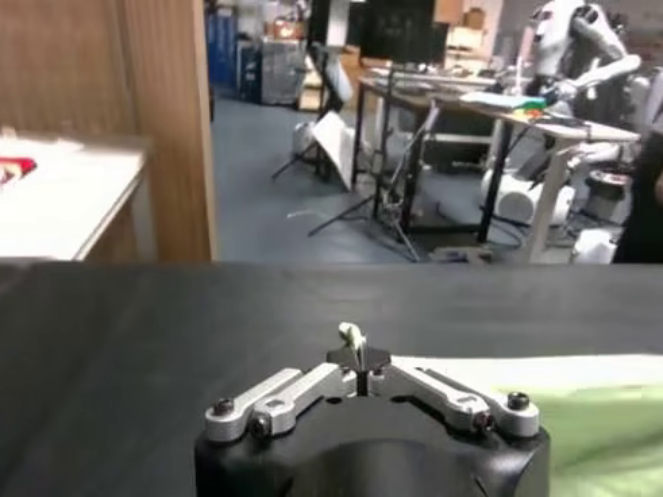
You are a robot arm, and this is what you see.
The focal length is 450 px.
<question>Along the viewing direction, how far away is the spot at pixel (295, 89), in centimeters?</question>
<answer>About 579.2 cm.</answer>
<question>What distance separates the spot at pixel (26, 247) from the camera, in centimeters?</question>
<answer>About 50.9 cm.</answer>
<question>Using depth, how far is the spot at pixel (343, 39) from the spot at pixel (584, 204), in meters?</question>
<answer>About 1.913 m.</answer>
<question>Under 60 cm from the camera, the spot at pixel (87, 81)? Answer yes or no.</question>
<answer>No.</answer>
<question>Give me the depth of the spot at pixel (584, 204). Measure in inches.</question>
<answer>About 115.1 in.</answer>
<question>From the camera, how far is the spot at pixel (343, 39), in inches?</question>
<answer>About 109.3 in.</answer>
